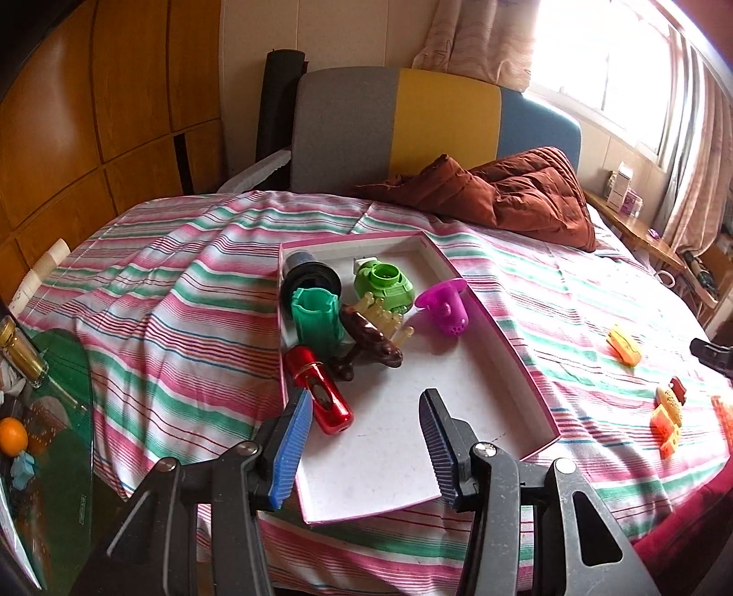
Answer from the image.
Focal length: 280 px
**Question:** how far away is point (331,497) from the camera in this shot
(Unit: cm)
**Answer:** roughly 16.0 cm

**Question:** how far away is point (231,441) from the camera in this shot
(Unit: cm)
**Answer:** roughly 18.1 cm

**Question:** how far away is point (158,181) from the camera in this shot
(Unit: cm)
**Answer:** roughly 77.1 cm

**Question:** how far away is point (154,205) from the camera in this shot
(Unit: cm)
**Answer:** roughly 53.9 cm

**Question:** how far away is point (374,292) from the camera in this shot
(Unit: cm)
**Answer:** roughly 25.4 cm

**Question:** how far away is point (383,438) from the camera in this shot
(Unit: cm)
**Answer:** roughly 19.2 cm

